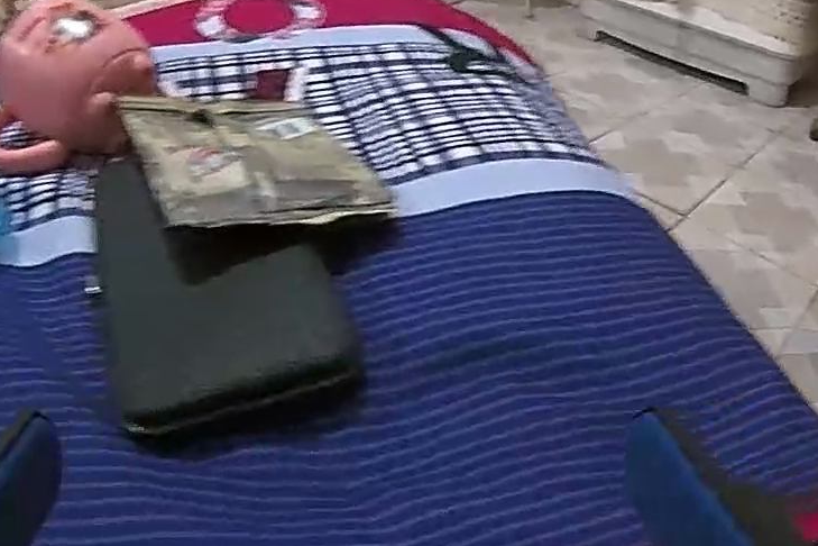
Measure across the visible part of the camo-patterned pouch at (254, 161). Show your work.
Real size ≈ 9.3 cm
Opposite edges: (139, 161), (361, 161)
Size in the image = 361 - 139 = 222 px
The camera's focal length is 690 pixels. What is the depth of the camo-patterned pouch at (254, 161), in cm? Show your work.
Depth = focal length * real size / size in the image = 690 * 9.3 / 222 = 28.9 cm
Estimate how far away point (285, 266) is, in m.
0.237
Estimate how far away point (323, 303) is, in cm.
22.2
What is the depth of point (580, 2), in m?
2.031
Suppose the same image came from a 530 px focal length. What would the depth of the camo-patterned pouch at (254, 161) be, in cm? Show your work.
Depth = focal length * real size / size in the image = 530 * 9.3 / 222 = 22.2 cm
